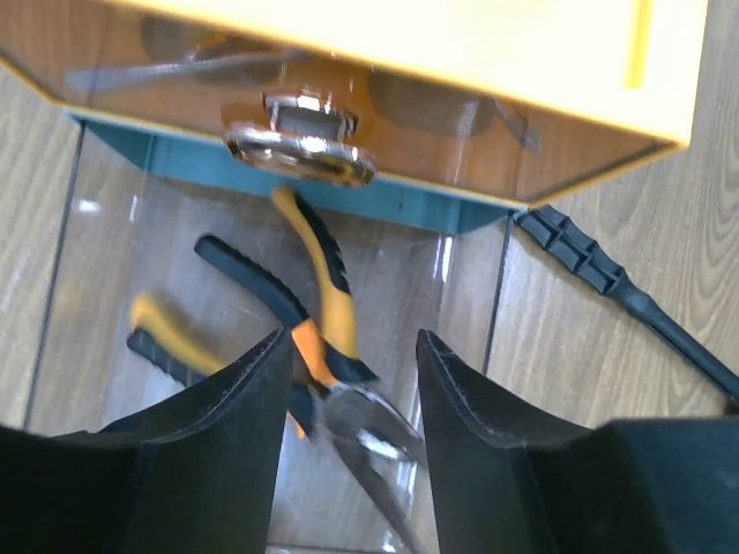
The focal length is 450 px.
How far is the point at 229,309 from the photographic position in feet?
0.72

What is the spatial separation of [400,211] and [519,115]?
134mm

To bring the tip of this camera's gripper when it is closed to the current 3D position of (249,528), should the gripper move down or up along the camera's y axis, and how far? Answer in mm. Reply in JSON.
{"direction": "down", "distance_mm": 34}

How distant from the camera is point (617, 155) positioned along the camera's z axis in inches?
4.21

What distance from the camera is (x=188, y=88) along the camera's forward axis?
0.12 metres

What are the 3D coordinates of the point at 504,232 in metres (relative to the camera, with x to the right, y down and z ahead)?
(0.071, -0.027, 0.244)

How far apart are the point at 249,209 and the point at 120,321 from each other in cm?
8.1

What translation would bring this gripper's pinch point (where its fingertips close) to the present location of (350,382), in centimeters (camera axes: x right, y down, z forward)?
(-0.4, 2.8, 6.0)

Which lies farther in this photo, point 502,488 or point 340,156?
point 340,156

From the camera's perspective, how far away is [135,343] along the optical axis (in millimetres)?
201

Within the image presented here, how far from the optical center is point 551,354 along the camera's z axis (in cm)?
24.6

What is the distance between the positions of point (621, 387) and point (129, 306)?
0.26 metres

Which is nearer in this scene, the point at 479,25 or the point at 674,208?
the point at 479,25

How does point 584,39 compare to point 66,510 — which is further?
point 584,39

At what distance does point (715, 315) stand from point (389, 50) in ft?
0.89

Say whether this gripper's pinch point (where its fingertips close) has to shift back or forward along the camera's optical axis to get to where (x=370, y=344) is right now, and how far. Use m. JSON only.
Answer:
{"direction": "forward", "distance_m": 0.082}

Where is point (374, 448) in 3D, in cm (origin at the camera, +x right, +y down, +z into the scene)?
(0.1, 8.2, 22.2)

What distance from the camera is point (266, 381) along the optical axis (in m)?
0.11

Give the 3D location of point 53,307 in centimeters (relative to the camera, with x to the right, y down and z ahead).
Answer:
(-14.9, 1.2, 20.9)

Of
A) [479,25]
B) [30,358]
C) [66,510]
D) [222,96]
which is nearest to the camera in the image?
[66,510]

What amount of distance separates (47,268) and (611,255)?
11.43 inches

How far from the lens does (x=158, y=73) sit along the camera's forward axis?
10.9 cm

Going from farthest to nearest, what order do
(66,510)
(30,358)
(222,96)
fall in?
(30,358)
(222,96)
(66,510)

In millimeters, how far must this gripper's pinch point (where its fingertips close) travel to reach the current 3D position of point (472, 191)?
67

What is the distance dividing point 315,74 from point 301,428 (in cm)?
16.8

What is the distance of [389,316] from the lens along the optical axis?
23.3cm

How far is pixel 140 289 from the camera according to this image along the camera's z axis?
0.21 metres
